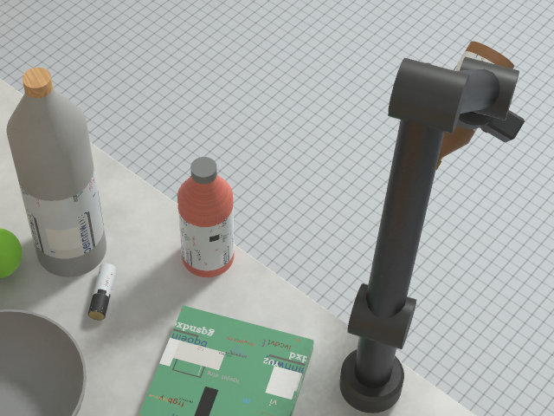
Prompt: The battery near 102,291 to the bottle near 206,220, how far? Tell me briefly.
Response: Close to 0.16 m.

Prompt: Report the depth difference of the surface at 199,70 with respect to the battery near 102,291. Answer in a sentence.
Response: My estimate is 1.45 m.

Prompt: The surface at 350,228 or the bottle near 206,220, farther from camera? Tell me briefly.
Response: Farther: the surface at 350,228

